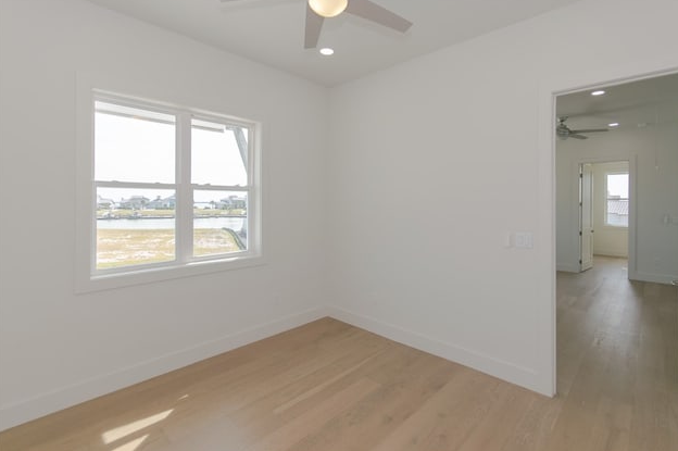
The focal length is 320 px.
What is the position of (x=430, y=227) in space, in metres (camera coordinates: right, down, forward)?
(0.94, 0.02, 3.25)

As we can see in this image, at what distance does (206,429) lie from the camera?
2.14 metres

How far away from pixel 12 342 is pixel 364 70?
3.82m

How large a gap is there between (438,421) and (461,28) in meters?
3.10

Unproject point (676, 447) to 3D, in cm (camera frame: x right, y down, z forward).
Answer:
(204, 134, 192)

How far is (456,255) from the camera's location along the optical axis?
121 inches

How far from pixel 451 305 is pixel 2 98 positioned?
3808 millimetres

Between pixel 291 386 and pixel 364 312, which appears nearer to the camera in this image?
pixel 291 386

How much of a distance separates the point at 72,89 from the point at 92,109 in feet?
0.54

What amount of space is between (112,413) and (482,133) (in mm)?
3670

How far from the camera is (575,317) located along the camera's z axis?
4.16m

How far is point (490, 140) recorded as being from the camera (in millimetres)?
2812

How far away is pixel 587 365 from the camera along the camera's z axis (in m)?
2.93

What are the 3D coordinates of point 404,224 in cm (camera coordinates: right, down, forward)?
(72, -1, 348)

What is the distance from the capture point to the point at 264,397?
8.20ft

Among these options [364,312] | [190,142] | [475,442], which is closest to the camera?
[475,442]

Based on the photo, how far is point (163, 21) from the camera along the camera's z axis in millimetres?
2683

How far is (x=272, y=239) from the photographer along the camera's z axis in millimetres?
3703

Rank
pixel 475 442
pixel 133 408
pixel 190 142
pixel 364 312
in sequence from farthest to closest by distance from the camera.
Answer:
pixel 364 312 > pixel 190 142 > pixel 133 408 > pixel 475 442

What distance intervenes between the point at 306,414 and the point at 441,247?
75.0 inches

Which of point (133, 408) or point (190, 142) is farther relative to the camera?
point (190, 142)

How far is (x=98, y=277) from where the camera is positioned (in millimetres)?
2553
